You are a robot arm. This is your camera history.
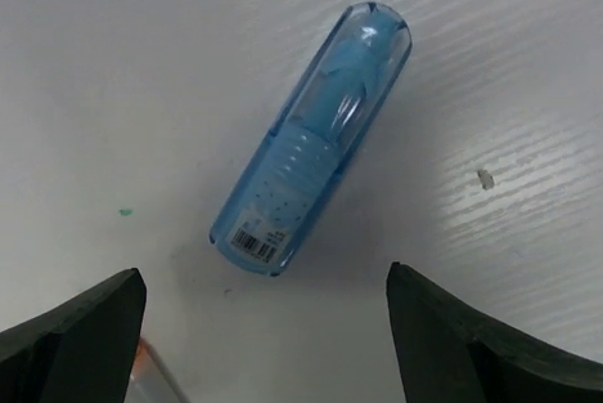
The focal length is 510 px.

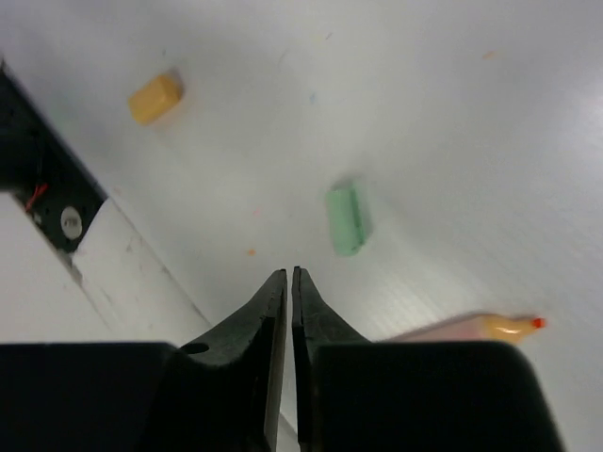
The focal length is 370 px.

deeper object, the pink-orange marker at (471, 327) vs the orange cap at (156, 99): The orange cap
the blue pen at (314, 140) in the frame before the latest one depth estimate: 143 mm
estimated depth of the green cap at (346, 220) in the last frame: 218 mm
